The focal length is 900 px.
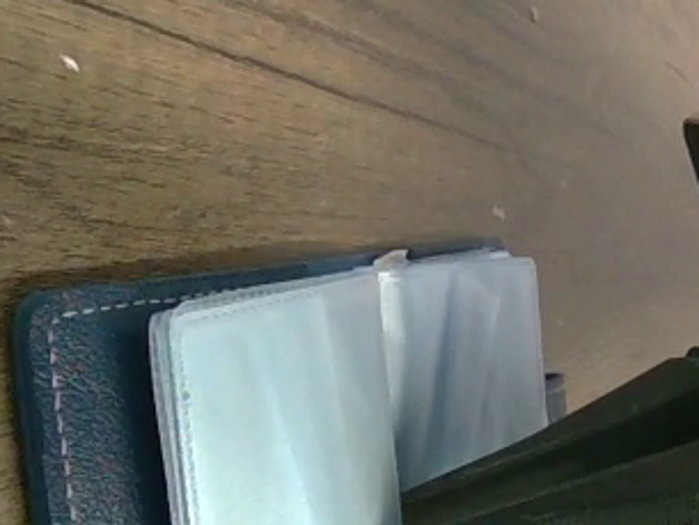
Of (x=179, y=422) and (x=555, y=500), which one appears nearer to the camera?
(x=179, y=422)

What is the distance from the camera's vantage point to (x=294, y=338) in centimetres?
15.5

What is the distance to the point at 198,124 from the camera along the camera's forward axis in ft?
0.51

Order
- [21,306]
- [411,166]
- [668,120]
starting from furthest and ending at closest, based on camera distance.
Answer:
[668,120], [411,166], [21,306]

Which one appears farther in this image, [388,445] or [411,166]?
[411,166]

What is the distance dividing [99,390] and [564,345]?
8.21 inches

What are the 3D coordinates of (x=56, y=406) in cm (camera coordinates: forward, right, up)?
(12.2, -3.8, -1.9)

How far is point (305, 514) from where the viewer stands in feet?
0.50

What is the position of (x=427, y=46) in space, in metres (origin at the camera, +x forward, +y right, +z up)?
(0.228, 0.020, 0.054)

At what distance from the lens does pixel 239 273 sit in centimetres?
15.9

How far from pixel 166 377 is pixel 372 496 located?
57 millimetres

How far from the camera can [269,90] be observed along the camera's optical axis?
0.563 ft

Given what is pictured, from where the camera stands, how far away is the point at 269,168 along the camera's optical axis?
170 mm

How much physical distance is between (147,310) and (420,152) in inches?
4.09

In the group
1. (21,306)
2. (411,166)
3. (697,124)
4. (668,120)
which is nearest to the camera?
(21,306)

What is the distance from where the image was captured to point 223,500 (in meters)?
0.14

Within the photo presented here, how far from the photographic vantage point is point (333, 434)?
0.16m

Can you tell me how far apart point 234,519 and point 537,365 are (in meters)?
0.12

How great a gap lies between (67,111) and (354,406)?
0.233 ft

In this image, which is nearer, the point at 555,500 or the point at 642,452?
the point at 555,500

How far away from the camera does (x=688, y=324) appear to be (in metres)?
0.49

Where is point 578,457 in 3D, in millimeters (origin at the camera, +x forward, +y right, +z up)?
(185, 49, -42)

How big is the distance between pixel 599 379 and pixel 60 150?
25.5 cm
